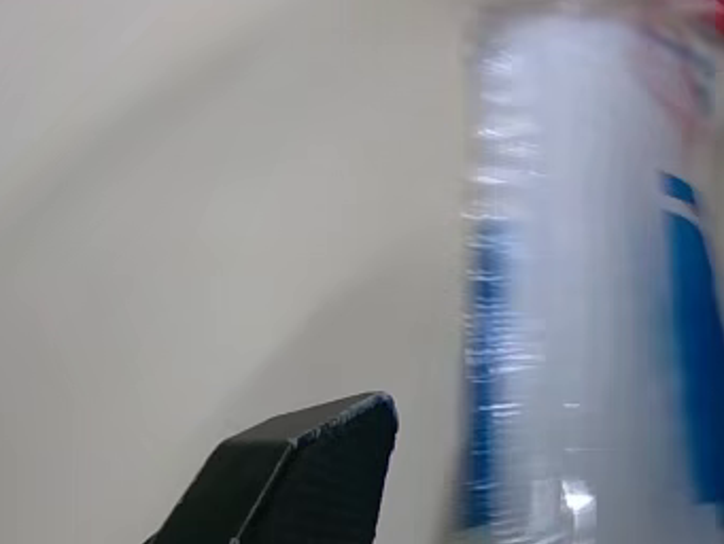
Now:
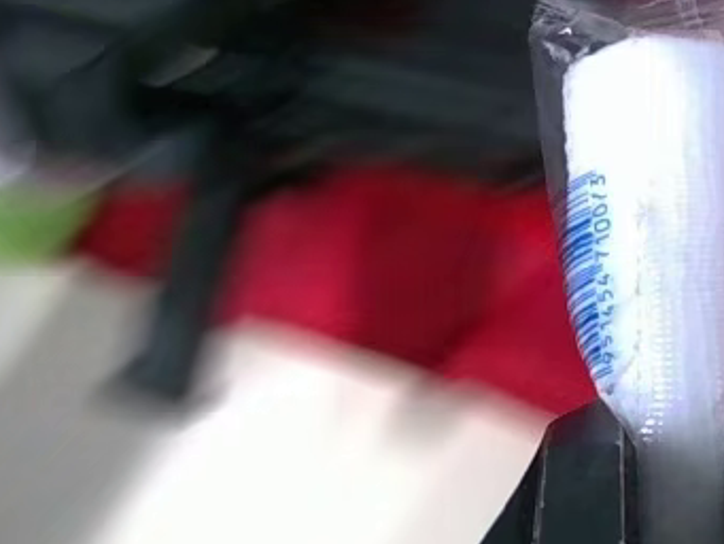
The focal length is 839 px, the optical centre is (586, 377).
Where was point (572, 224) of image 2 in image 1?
moved
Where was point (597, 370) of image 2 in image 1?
moved
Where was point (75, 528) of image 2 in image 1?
out of view
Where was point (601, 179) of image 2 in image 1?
moved
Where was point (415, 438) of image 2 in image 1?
out of view
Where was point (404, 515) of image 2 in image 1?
out of view
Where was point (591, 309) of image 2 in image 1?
moved
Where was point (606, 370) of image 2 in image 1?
moved
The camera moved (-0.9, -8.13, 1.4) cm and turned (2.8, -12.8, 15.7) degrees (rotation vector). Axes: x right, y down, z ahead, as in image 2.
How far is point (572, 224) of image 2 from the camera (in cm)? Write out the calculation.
In image 1: it moved, so can't triangulate
Depth by eye ≈ 9.3 cm
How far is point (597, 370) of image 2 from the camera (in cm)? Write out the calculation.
In image 1: it moved, so can't triangulate
Depth by eye ≈ 8.9 cm
